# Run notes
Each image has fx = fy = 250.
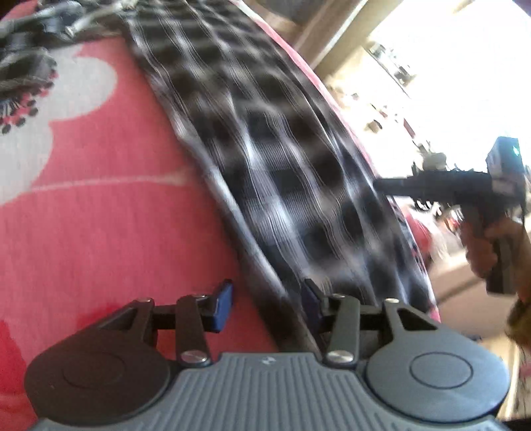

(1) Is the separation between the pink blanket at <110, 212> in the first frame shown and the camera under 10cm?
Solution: no
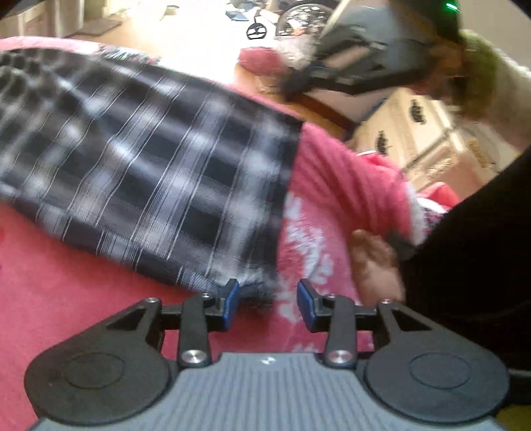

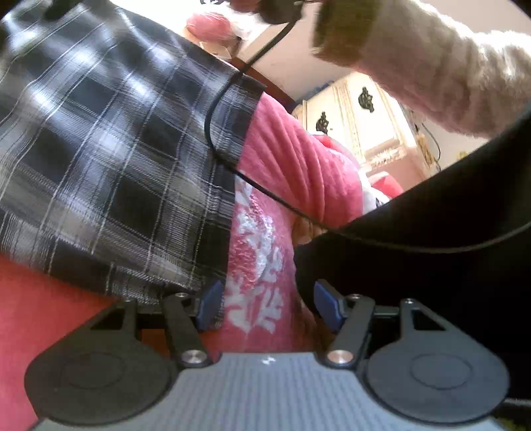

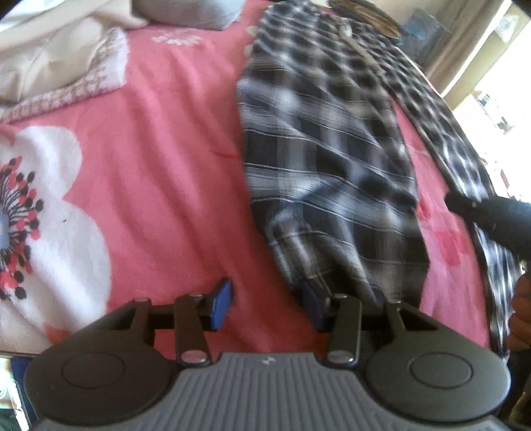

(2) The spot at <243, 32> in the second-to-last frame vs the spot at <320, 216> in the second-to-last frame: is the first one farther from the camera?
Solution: yes
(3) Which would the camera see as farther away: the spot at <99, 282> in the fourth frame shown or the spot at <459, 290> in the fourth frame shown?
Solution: the spot at <459, 290> in the fourth frame shown
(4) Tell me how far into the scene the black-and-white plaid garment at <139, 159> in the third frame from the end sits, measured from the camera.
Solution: 17.5cm
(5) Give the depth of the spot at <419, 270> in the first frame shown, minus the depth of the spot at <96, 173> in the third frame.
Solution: 14.0cm
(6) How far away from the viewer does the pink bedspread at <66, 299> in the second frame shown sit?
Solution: 12.0cm
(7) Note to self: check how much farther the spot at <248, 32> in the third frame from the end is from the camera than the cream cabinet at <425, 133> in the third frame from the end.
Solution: 72.0cm
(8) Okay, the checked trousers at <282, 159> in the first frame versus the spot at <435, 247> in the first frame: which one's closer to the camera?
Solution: the checked trousers at <282, 159> in the first frame
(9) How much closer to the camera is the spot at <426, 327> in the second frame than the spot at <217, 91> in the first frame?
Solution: 14.5cm
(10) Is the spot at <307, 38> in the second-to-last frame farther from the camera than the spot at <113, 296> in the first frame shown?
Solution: yes
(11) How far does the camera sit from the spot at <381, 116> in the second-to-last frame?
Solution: 58.6cm
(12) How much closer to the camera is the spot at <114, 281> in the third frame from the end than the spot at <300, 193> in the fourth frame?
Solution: 4.5cm
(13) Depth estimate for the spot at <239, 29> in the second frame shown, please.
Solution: 135.4cm
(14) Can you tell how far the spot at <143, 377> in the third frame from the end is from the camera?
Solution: 4.8cm
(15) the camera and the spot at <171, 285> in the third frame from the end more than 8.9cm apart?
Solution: yes
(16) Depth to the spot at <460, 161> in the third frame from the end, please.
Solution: 42.8cm
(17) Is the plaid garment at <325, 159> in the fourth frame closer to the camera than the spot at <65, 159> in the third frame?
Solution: no
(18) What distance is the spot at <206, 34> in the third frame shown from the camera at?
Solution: 93.4cm
